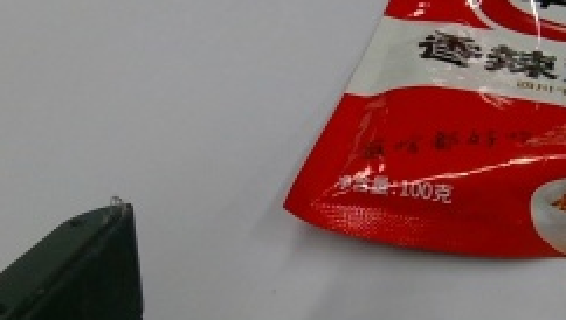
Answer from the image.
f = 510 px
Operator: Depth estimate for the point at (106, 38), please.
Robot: Somewhere near 26.2 cm.
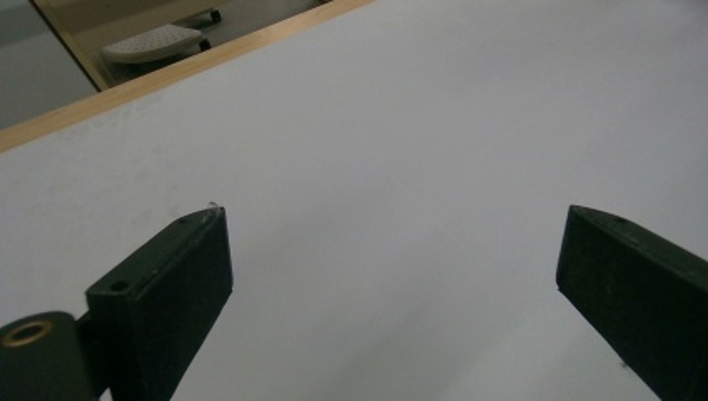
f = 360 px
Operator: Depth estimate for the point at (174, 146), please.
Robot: Somewhere near 27.3 cm.
